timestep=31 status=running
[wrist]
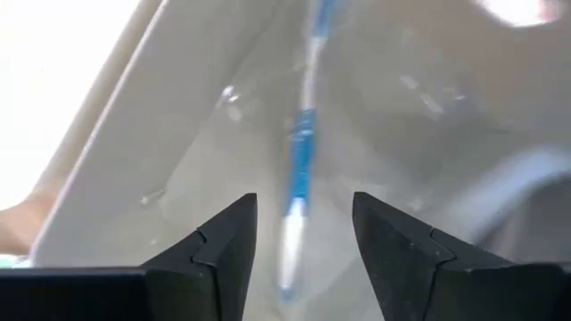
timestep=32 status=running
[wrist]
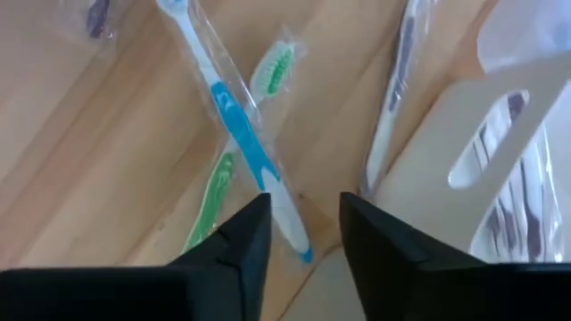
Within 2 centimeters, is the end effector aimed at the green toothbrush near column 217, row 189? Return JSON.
{"result": false}
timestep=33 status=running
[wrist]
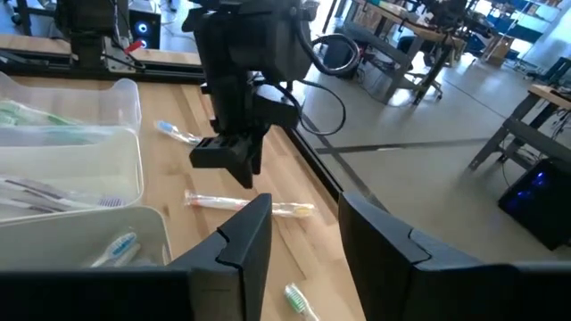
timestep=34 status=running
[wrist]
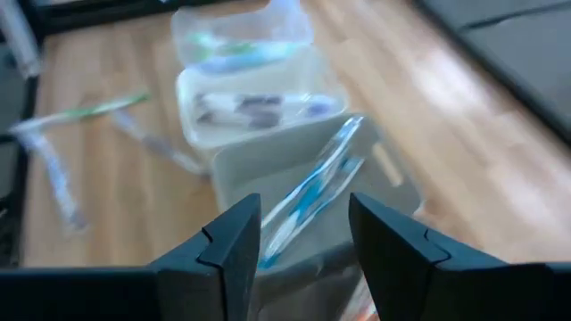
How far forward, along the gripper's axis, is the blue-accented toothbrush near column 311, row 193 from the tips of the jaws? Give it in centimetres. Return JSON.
{"result_cm": 19.8}
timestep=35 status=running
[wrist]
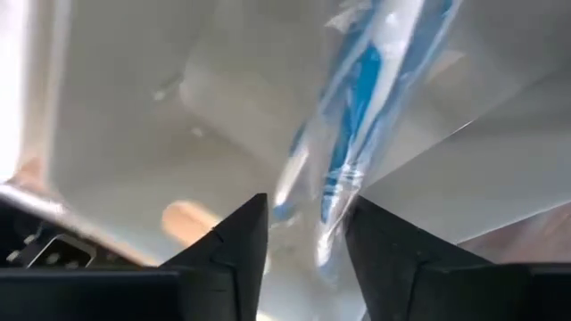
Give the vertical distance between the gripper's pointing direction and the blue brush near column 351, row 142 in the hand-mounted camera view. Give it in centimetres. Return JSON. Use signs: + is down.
{"down_cm": -2.8}
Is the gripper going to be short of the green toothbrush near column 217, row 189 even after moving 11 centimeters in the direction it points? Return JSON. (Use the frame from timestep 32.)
{"result": false}
